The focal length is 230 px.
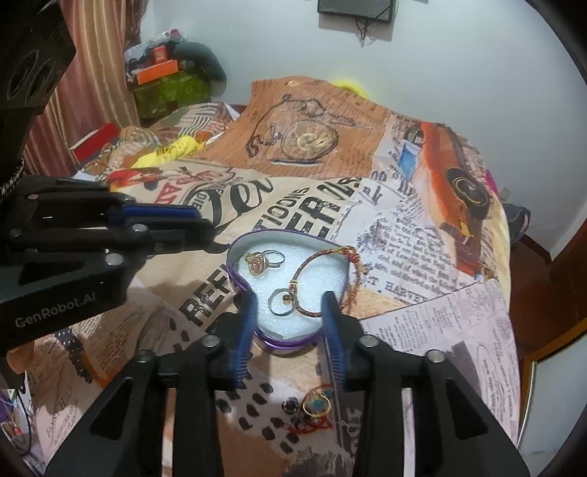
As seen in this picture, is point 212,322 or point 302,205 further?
point 302,205

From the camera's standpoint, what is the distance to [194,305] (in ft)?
0.551

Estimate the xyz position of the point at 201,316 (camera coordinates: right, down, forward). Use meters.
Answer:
(-0.067, 0.059, 0.165)

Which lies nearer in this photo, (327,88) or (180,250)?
(180,250)

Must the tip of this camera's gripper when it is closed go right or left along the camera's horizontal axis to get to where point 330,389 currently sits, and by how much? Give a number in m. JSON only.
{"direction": "right", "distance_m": 0.031}

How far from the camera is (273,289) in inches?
6.66

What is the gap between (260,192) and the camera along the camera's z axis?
307 mm

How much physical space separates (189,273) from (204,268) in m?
0.015

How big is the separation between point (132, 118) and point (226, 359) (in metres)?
1.930

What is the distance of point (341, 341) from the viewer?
0.082 m

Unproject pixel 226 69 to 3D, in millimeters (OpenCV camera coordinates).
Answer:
(-423, -1236, 1231)

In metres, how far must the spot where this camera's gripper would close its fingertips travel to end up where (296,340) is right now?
0.029

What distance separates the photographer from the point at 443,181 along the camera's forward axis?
1.447ft

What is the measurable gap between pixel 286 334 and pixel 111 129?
4.259 ft

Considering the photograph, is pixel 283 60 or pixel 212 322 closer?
pixel 212 322

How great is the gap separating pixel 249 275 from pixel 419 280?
0.166 metres

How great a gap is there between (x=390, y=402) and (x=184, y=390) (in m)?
0.061

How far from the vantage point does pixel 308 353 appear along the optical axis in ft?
0.518

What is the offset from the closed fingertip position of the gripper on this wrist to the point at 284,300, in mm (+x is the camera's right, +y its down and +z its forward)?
(-2, 6, 34)

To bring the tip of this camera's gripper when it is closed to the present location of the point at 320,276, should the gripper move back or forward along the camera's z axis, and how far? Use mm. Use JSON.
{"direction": "forward", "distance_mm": 48}

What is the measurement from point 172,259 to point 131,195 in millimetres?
154

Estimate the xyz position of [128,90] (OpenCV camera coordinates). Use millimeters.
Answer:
(-1160, -1120, 1073)

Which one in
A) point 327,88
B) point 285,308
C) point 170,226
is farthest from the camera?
point 327,88

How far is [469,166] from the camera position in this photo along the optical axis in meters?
0.436

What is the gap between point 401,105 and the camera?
99.6 centimetres

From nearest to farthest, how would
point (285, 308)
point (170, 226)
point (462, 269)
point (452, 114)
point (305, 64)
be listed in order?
point (170, 226)
point (285, 308)
point (462, 269)
point (452, 114)
point (305, 64)

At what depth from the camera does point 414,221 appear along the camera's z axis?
0.254 metres
